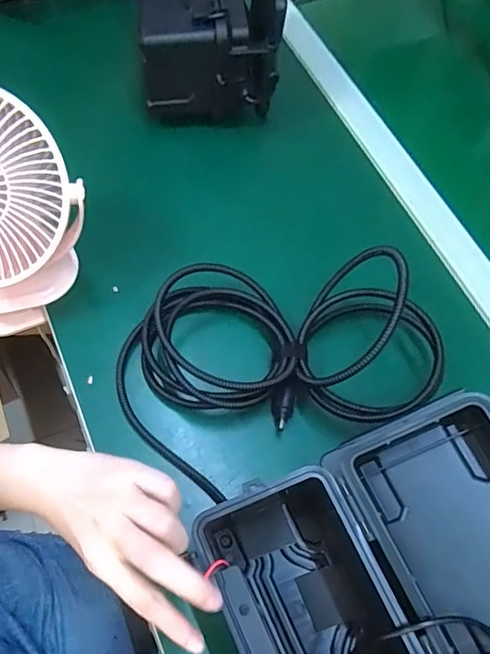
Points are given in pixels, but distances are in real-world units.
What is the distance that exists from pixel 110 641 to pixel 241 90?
588 mm

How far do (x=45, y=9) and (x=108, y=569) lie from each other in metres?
0.738

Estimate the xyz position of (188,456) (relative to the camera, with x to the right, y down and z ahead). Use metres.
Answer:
(-0.053, 0.119, 0.410)

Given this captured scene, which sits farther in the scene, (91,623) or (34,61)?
(34,61)

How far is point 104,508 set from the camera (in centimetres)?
28.1

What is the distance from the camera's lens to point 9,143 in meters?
0.392

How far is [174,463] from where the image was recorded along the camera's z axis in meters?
0.405

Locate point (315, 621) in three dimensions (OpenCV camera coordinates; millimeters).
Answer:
(51, 224, 340)

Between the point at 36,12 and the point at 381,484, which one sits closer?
the point at 381,484

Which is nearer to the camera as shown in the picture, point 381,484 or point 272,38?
point 381,484

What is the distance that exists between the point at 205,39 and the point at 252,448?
401mm

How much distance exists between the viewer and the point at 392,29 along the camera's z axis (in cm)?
98.8

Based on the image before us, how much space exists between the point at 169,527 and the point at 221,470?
0.143 meters

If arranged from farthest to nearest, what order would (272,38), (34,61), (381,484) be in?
(34,61), (272,38), (381,484)

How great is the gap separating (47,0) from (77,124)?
0.574 feet

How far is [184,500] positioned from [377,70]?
98.5 centimetres

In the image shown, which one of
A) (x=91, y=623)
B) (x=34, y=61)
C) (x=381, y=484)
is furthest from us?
(x=34, y=61)

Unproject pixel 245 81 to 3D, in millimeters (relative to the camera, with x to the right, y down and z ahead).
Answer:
(-9, -241, 572)

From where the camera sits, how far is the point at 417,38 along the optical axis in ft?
3.298

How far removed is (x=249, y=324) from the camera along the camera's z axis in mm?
479

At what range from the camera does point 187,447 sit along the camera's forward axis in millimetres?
415

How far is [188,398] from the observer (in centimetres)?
42.1

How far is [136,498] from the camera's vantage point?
0.926 ft
